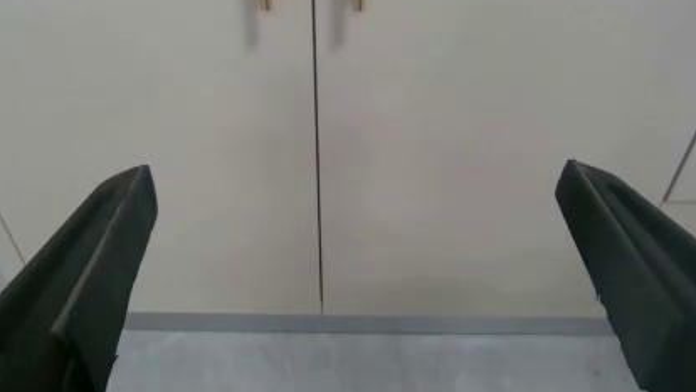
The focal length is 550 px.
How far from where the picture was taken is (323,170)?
0.618m

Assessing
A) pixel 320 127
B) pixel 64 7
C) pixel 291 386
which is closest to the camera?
pixel 64 7

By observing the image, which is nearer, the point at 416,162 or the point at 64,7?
the point at 64,7

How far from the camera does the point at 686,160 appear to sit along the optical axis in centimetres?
61.6

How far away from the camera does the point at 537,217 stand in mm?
668

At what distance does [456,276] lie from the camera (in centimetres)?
73.1

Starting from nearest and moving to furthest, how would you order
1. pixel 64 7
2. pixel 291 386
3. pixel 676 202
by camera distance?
pixel 64 7 → pixel 676 202 → pixel 291 386

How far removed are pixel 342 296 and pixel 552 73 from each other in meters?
0.388

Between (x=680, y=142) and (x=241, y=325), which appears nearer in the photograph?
(x=680, y=142)

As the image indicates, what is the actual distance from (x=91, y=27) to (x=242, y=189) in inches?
9.01

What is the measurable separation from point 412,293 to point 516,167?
9.16 inches

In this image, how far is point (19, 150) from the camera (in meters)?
0.591

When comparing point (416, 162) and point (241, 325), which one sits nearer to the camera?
point (416, 162)

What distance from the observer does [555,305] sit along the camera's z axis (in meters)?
0.769

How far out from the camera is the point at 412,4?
50.1 cm

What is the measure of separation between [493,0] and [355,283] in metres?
0.394

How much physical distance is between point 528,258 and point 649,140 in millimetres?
199

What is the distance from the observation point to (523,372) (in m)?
0.834

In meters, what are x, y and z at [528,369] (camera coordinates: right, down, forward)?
(0.272, 0.262, 0.839)

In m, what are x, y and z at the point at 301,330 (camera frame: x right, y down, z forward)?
(-0.075, 0.215, 0.872)

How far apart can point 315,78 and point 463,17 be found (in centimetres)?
15.0

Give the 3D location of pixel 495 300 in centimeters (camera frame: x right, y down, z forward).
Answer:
(20.0, 14.3, 76.1)

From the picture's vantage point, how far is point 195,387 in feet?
2.615
